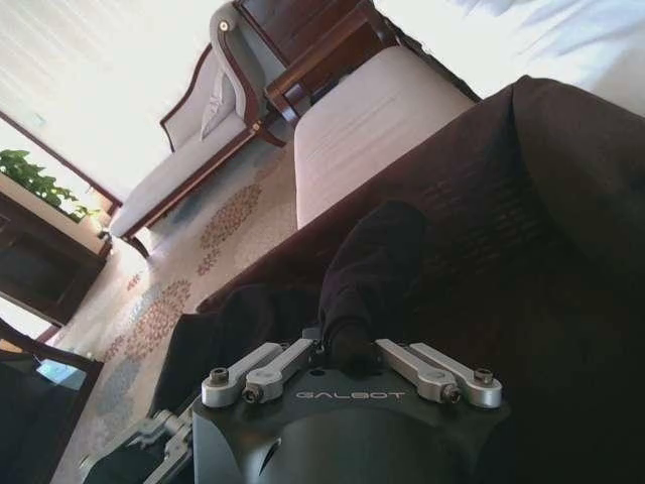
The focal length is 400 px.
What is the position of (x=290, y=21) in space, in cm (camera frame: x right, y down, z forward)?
(-17.6, -147.0, 257.7)

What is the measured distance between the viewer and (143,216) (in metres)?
2.952

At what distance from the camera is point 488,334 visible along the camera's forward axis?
43.4 centimetres

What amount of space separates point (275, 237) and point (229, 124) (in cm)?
111.8

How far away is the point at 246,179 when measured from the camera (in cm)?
284.7

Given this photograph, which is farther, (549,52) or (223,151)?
(223,151)

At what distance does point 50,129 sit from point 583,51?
383.3cm

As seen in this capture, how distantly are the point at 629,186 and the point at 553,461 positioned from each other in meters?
0.227

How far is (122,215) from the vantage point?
9.789ft

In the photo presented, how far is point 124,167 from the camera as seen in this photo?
11.347 feet

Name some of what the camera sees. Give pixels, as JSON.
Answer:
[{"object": "clothes", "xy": [375, 256]}]

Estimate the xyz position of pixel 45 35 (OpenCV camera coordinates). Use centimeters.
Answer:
(-198.6, -153.4, 286.5)

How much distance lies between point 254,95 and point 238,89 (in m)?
0.109

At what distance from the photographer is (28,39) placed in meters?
2.869

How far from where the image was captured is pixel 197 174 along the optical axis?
2837mm

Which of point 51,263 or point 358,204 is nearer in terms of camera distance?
point 358,204

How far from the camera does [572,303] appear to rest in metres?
0.395

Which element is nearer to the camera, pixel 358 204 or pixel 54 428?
pixel 358 204
